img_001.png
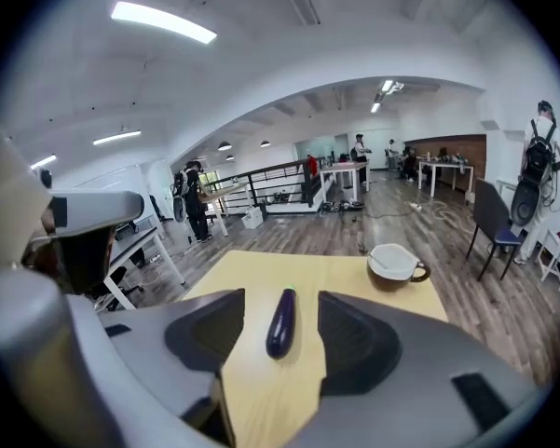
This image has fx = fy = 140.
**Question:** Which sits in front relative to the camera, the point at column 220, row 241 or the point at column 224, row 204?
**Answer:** The closer one is the point at column 220, row 241.

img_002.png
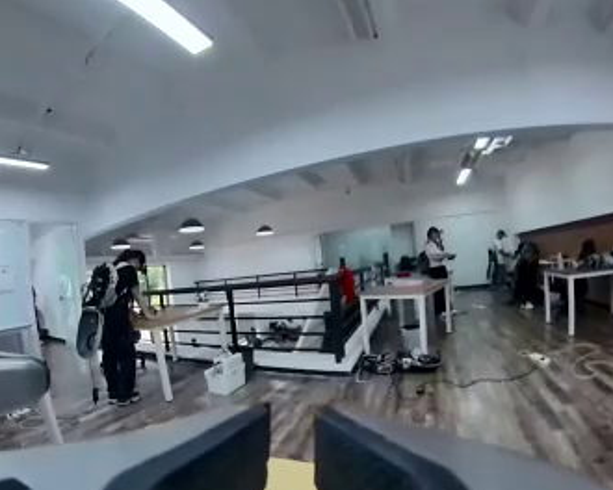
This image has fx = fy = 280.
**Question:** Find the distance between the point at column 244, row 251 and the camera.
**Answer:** 6.35 meters, roughly.

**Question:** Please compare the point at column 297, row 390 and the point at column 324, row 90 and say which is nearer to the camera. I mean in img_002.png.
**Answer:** The point at column 297, row 390 is in front.

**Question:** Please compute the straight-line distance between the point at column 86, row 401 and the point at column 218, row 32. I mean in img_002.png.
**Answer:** It's about 4.19 meters.

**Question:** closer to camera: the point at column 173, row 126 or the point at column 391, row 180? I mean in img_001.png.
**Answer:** Should be the point at column 173, row 126.

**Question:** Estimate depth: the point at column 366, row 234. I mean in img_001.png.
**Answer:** Maybe 1.69 meters.

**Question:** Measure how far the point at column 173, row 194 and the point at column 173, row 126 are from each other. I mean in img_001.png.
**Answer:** It's about 3.21 meters.

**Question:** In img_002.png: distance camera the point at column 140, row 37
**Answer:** 2.45 meters.

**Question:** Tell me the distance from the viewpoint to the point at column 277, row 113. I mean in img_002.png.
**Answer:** The point at column 277, row 113 sits about 3.12 meters away.

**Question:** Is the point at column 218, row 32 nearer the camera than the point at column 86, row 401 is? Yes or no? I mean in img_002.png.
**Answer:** no

